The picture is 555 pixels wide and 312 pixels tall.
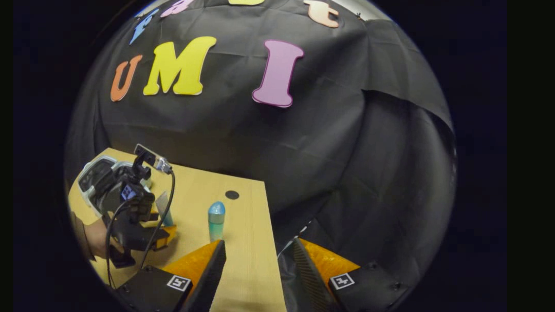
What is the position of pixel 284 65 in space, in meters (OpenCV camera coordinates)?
(0.035, -0.380, 0.515)

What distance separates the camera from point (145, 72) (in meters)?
0.470

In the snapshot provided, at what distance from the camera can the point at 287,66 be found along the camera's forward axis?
0.517m

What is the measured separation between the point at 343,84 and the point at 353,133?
0.850 ft

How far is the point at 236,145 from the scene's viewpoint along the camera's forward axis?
627 mm

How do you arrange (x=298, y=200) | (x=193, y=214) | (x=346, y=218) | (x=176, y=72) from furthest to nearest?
(x=298, y=200) → (x=346, y=218) → (x=176, y=72) → (x=193, y=214)

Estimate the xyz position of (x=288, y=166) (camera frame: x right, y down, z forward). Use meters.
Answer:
(0.048, 0.051, 0.700)

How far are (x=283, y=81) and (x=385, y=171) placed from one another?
0.550 metres

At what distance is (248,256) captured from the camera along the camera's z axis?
0.324 meters

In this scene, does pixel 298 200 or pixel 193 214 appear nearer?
pixel 193 214

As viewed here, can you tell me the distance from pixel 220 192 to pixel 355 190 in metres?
0.572

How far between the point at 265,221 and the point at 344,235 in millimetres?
444

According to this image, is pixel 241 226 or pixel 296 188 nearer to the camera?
pixel 241 226

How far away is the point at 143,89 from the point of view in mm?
494

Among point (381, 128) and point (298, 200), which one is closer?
point (381, 128)

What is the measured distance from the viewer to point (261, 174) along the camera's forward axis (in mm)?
697

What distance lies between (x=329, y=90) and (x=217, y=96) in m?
0.456

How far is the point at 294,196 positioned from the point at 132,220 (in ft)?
2.277

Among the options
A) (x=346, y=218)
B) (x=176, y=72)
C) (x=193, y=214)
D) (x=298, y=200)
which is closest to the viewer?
(x=193, y=214)

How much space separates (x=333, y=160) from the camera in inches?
28.97

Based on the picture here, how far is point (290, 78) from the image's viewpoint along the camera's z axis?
54.1 cm

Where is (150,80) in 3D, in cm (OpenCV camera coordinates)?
(-55.5, -41.5, 48.4)

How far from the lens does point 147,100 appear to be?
514 mm
